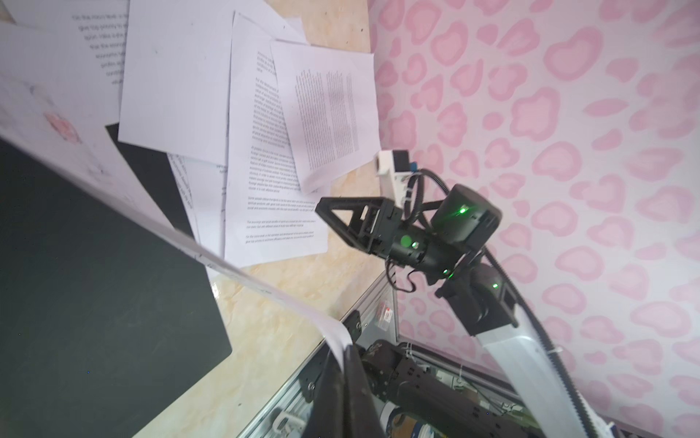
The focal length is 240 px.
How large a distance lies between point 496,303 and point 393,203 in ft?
0.534

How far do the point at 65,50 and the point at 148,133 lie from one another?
72mm

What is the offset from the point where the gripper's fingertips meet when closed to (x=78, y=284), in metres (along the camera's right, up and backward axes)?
(-0.228, -0.003, -0.119)

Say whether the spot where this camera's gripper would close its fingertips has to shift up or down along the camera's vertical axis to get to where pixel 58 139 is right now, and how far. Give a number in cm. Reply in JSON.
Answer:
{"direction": "up", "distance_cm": 11.0}

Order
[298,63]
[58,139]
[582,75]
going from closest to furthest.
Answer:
[58,139] < [298,63] < [582,75]

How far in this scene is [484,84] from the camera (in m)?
0.496

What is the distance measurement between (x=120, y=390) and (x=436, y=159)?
646mm

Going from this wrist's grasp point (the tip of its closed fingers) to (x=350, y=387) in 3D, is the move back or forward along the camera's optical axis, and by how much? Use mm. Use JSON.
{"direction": "back", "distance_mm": 23}

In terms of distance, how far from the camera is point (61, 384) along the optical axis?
21.1 cm

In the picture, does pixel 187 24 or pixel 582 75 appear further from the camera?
pixel 582 75

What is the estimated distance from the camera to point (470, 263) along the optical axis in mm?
314

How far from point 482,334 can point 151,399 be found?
38.6 cm

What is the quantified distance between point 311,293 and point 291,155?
240mm

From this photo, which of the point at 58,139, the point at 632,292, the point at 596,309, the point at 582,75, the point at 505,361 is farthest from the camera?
the point at 596,309

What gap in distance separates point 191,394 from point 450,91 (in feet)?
2.194

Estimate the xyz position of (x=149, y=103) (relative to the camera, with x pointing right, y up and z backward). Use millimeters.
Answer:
(-188, 106, -240)

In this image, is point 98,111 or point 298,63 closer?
point 98,111

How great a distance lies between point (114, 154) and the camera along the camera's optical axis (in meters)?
0.223

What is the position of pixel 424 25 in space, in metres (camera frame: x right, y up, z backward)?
(0.177, 0.384, -0.520)

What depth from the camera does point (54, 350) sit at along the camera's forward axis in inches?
8.08

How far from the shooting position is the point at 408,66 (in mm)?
565

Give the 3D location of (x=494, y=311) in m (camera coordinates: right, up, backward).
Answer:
(0.181, -0.103, -0.289)

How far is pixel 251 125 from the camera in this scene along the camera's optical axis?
0.328 meters

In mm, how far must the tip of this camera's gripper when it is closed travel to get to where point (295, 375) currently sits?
423

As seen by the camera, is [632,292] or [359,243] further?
[632,292]

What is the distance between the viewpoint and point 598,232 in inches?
18.53

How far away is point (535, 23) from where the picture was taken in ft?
1.402
